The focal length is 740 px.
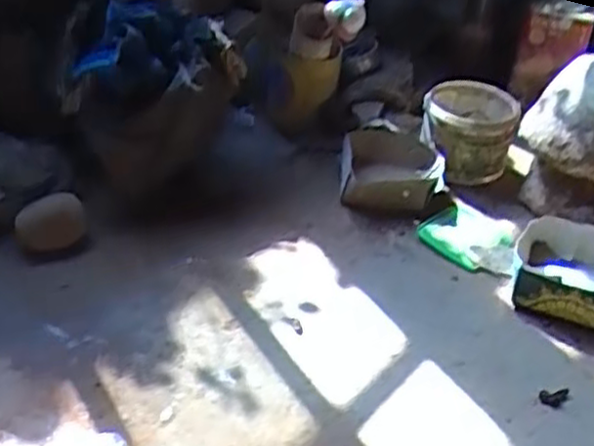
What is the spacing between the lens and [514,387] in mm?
998

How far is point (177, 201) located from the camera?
128.5cm

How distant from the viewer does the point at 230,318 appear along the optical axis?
42.50 inches

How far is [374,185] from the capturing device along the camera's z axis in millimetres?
1311

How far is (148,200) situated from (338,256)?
34.0 centimetres

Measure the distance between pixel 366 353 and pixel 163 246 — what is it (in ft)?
1.34

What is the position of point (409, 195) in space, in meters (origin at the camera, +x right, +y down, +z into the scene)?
(0.202, -0.050, 1.322)

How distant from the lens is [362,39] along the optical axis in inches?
62.53

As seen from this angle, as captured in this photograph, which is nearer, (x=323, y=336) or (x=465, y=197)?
(x=323, y=336)

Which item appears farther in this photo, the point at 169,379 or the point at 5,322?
the point at 5,322

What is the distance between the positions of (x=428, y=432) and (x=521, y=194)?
1.837 feet

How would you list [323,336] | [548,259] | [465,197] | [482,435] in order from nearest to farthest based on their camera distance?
[482,435] → [323,336] → [548,259] → [465,197]

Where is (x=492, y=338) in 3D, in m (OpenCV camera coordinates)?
(0.286, 0.169, 1.076)

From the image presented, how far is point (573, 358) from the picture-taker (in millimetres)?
1053

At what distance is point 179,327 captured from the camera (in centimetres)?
105.5

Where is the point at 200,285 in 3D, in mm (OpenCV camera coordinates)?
(-149, 96, 1156)

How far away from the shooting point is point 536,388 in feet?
3.26

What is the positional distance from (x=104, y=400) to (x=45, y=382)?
0.265 feet

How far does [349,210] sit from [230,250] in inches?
9.11

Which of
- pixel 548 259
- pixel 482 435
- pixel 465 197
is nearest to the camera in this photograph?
pixel 482 435

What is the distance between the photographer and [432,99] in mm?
1394

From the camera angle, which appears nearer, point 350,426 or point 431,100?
point 350,426

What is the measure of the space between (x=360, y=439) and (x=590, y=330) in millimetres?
399
